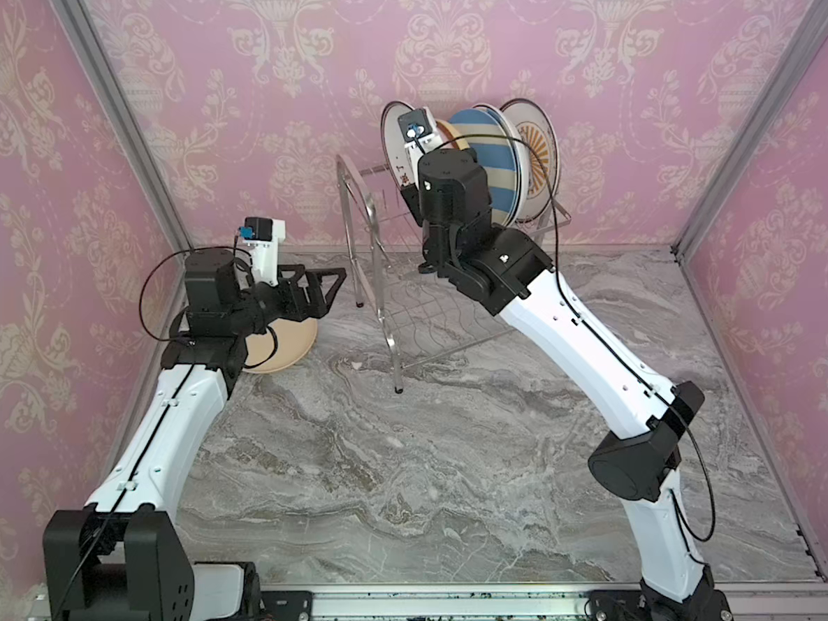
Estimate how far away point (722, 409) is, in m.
0.97
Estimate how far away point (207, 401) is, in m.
0.55
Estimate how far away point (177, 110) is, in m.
1.00
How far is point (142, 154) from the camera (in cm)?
104.5
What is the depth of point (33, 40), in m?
0.78
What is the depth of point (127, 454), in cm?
47.4
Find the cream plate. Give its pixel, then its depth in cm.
(275, 348), 73.5 cm
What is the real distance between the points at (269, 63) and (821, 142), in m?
0.95
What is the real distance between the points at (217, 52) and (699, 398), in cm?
91.4
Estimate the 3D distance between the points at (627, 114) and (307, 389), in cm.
81.3
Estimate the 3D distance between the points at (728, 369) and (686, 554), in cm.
59.0
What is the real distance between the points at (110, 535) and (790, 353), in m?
1.07
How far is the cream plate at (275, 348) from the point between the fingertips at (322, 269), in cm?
14.3
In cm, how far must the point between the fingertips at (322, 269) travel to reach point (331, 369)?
29.9
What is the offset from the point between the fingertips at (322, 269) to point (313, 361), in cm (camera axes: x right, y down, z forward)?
-5.7, 17.0, 23.9
